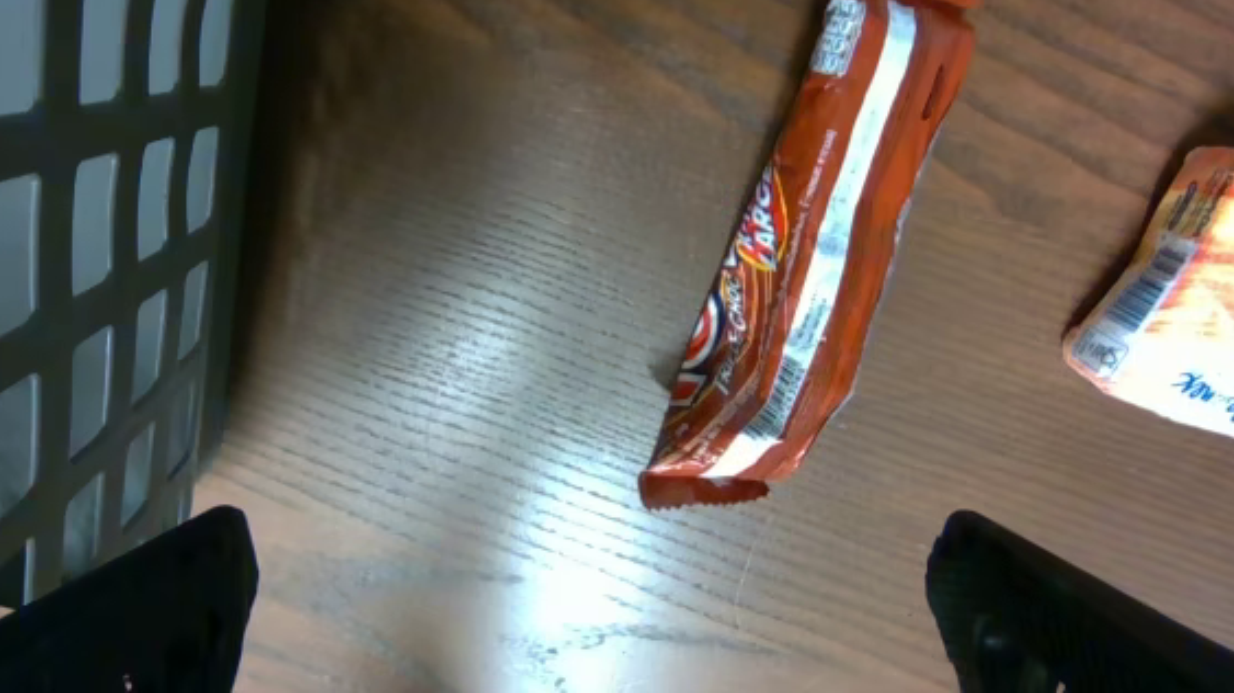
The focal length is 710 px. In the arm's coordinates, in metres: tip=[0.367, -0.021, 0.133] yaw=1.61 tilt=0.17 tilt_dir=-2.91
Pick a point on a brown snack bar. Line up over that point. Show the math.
Brown snack bar: at (763, 384)
Going straight down, the gripper lands at: (598, 276)
Offset right in the image ≈ 0.050 m
Offset up in the image ≈ -0.024 m
Image right, in the arm's axes = (cos(yaw), sin(yaw)) = (cos(1.61), sin(1.61)) = (-0.039, 0.999)
Image up, in the arm's axes = (-sin(yaw), cos(yaw)) = (-0.999, -0.039)
Move = offset right · image right + offset up · image up = 0.050 · (-0.039, 0.999) + (-0.024) · (-0.999, -0.039) = (0.022, 0.051) m
Target = tip + move = (0.367, -0.021) + (0.022, 0.051) = (0.389, 0.030) m
Length of the move = √(0.022² + 0.051²) = 0.056 m
Lined up before the move (within 0.02 m)? 0.056 ≥ 0.02, so no
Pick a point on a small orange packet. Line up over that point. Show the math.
Small orange packet: at (1173, 345)
Going straight down, the gripper lands at: (598, 276)
Offset right in the image ≈ 0.164 m
Offset up in the image ≈ -0.007 m
Image right, in the arm's axes = (cos(yaw), sin(yaw)) = (cos(1.61), sin(1.61)) = (-0.039, 0.999)
Image up, in the arm's axes = (-sin(yaw), cos(yaw)) = (-0.999, -0.039)
Move = offset right · image right + offset up · image up = 0.164 · (-0.039, 0.999) + (-0.007) · (-0.999, -0.039) = (0.001, 0.164) m
Target = tip + move = (0.367, -0.021) + (0.001, 0.164) = (0.368, 0.143) m
Length of the move = √(0.001² + 0.164²) = 0.164 m
Lined up before the move (within 0.02 m)? 0.164 ≥ 0.02, so no
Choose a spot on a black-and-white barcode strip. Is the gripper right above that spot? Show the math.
Black-and-white barcode strip: at (1134, 308)
Going straight down, the gripper lands at: (598, 276)
Offset right in the image ≈ 0.156 m
Offset up in the image ≈ 0.001 m
Image right, in the arm's axes = (cos(yaw), sin(yaw)) = (cos(1.61), sin(1.61)) = (-0.039, 0.999)
Image up, in the arm's axes = (-sin(yaw), cos(yaw)) = (-0.999, -0.039)
Move = offset right · image right + offset up · image up = 0.156 · (-0.039, 0.999) + 0.001 · (-0.999, -0.039) = (-0.007, 0.156) m
Target = tip + move = (0.367, -0.021) + (-0.007, 0.156) = (0.360, 0.135) m
Length of the move = √((-0.007)² + 0.156²) = 0.156 m
Lined up (within 0.02 m)? 0.156 ≥ 0.02, so no
